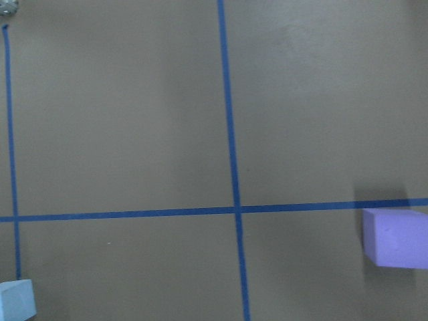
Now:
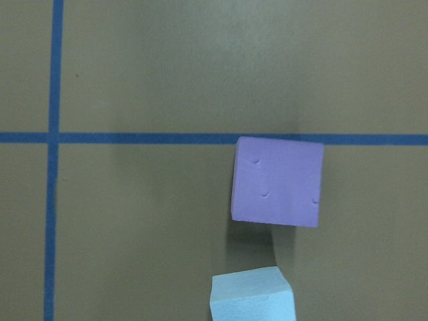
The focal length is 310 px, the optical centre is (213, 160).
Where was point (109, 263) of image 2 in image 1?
[282, 288]
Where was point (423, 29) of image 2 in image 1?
out of view
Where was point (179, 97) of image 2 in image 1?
[317, 178]
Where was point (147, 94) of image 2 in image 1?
[295, 178]
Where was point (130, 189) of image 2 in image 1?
[291, 240]
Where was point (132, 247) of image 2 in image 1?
[296, 278]
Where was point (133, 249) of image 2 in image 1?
[297, 279]
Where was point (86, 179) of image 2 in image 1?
[261, 235]
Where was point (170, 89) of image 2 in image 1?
[310, 173]
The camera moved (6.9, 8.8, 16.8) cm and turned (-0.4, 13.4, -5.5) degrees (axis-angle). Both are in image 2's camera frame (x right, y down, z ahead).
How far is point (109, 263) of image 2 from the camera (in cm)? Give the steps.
Match in image 1: (282, 288)
Lens distortion: small
Without the rotation = (282, 288) rotated by (0.4, -13.4, 5.5) degrees = (196, 285)
Parallax in x = 196 − 109 = 87 px
Pixels from centre = 196 − 213 = -17 px
Depth = (focal length × move right − pixels from centre × move ahead) ÷ parallax = (310 × 6.9 − (-17) × 16.8) ÷ 87 = (2139 − (-285.6)) ÷ 87 = 2424.6 ÷ 87 = 27.9 cm
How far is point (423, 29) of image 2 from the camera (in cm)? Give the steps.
Match in image 1: out of view, so can't triangulate
Depth ≈ 28.5 cm
